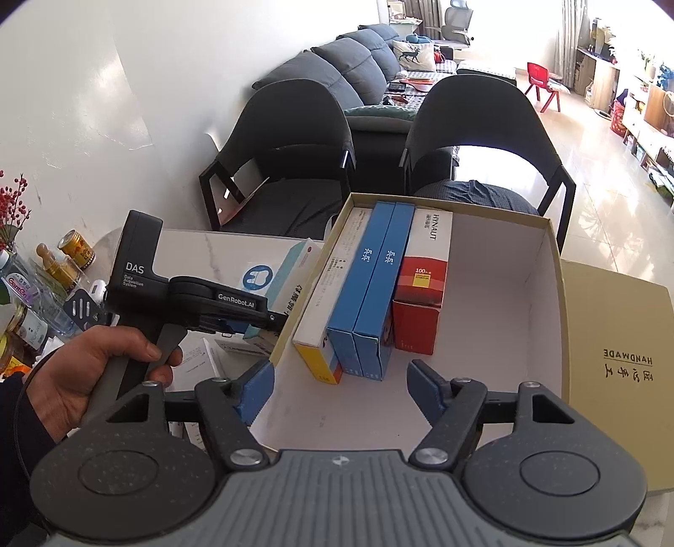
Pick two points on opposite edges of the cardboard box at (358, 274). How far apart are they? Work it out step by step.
Real size: about 16.9 cm
Edge pixels: (341, 367), (370, 217)
Size in the image = sqrt((370 - 341)^2 + (367 - 217)^2) = 153 px
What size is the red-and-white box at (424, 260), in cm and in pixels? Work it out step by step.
Real size: about 16.4 cm
Edge pixels: (408, 350), (434, 210)
Size in the image = sqrt((434 - 408)^2 + (350 - 210)^2) = 142 px
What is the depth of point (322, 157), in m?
1.111
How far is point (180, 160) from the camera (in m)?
0.877
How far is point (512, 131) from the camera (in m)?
0.825
